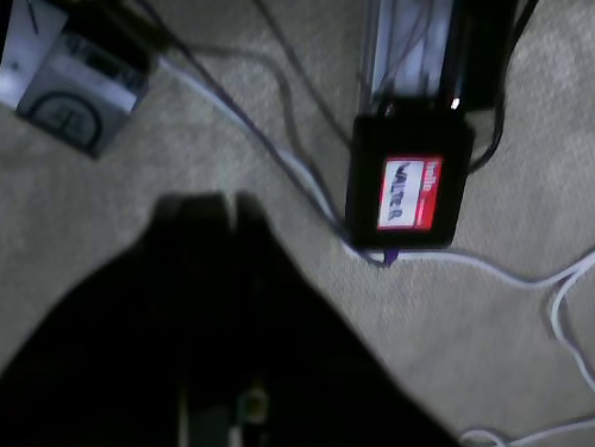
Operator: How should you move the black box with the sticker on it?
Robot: Gently, without tugging the nearby cables.
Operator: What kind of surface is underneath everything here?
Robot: It's a plain greyish surface that looks like carpet.
Operator: From this vantage point, how far off is the spot at pixel (x=458, y=73)?
Robot: 58.1cm
Operator: does the spot at pixel (x=545, y=97) sit closer to the lens than the spot at pixel (x=139, y=1) does
Robot: no
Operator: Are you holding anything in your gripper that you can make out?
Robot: No, I can't make out anything held in the dark, blurry shape at the bottom of my view.
Operator: what is distance of the red label @ (x=408, y=190) to the camera
Robot: 62.0cm
